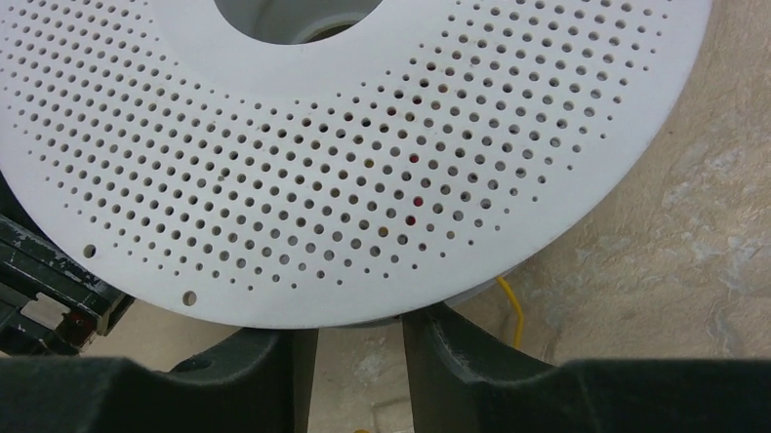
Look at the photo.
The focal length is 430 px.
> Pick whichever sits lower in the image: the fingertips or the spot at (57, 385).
the spot at (57, 385)
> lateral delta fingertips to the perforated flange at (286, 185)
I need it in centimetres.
left by 1.6
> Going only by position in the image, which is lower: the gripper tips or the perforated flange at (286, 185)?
the gripper tips
